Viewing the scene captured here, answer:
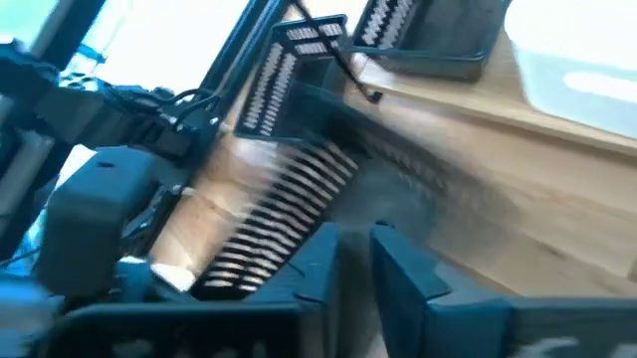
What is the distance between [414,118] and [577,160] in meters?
0.145

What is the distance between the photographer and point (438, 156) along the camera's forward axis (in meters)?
0.314

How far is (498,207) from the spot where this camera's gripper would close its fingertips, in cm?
21.4

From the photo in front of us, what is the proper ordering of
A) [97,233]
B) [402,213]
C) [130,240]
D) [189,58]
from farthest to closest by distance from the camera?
[189,58], [130,240], [402,213], [97,233]

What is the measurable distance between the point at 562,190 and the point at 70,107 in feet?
1.598

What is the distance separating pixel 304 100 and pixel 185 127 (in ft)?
0.587

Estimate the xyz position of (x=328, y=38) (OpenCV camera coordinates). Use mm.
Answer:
(5, -174, 396)

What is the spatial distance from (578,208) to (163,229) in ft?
1.639

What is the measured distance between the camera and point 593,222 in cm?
23.8

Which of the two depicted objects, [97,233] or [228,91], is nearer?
[97,233]

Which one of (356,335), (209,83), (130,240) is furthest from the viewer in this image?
(209,83)

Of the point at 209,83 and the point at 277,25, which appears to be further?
the point at 209,83

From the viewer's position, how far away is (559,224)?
24.8cm

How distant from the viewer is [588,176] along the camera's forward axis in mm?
249

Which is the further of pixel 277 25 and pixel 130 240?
pixel 130 240

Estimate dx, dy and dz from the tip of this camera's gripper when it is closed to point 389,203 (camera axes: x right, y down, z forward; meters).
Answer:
(0.053, 0.005, 0.208)

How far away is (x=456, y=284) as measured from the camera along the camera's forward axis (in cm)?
6.5

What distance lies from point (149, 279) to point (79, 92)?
0.301 metres

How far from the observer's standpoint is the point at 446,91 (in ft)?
0.996

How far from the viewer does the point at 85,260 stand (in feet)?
0.348

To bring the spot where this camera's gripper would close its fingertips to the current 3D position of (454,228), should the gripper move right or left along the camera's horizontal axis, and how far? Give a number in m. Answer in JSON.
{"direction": "right", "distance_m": 0.104}

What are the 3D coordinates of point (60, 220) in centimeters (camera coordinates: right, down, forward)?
(-8.4, 1.3, 10.2)

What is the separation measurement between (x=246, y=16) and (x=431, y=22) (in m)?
0.326

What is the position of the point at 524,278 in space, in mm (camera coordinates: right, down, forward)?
(154, 77, 248)

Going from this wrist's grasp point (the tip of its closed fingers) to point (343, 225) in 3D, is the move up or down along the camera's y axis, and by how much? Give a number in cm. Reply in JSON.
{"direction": "down", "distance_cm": 2.8}

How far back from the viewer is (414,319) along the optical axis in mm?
67

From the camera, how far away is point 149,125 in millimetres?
420
